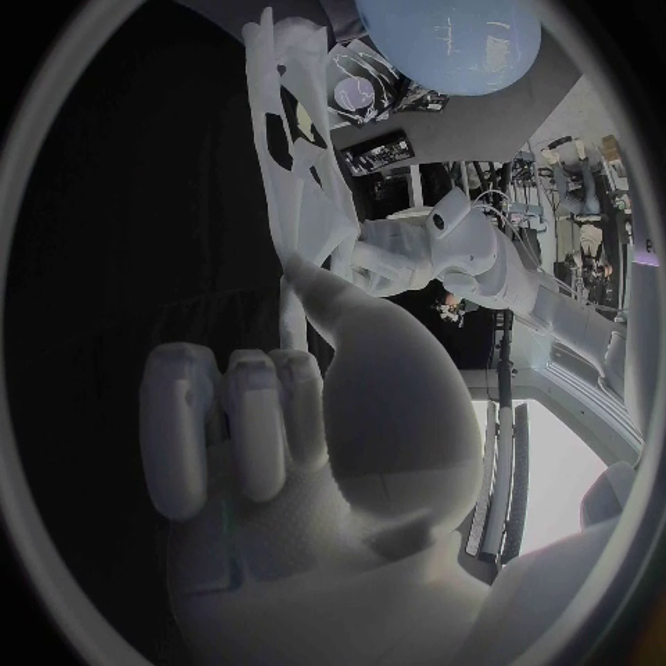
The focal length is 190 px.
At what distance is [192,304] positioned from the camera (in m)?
0.38

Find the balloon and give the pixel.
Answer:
(451, 33)

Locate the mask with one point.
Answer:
(299,154)

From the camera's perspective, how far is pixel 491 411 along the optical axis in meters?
0.41

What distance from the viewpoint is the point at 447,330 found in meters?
2.36
